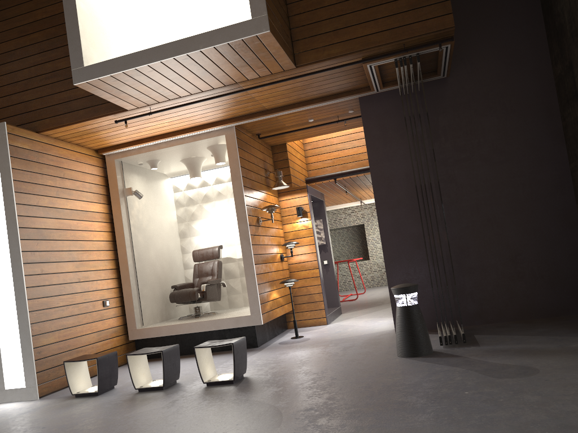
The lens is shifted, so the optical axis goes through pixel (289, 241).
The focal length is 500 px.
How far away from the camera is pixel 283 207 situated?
8.32 metres

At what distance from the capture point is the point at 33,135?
19.5ft

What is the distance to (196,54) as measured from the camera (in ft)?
14.9

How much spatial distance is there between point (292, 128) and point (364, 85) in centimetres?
169

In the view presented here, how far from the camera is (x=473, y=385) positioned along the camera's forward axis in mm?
3554

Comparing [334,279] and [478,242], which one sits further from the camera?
[334,279]

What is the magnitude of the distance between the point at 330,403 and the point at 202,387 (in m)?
1.66

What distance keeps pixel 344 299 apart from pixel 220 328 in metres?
5.80

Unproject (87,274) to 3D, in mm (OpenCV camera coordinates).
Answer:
(-2625, 435, 6504)

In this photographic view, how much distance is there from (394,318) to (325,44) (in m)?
3.35

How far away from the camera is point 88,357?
208 inches

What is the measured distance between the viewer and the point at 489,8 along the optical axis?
238 inches

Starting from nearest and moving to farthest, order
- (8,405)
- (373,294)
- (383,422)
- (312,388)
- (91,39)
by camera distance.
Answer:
1. (383,422)
2. (312,388)
3. (91,39)
4. (8,405)
5. (373,294)

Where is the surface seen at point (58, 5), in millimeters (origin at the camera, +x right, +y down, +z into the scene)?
(-2753, -2816, 5970)

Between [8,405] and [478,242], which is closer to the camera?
[8,405]

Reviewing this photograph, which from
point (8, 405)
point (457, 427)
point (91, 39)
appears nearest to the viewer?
point (457, 427)

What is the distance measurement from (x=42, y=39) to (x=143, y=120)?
1527mm

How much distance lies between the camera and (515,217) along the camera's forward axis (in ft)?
19.5

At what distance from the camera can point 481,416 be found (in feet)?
9.56

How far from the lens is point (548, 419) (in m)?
2.73

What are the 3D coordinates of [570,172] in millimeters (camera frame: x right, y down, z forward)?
(3258, -801, 5777)

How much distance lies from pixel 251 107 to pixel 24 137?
2687 millimetres

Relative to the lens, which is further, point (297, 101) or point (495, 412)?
point (297, 101)
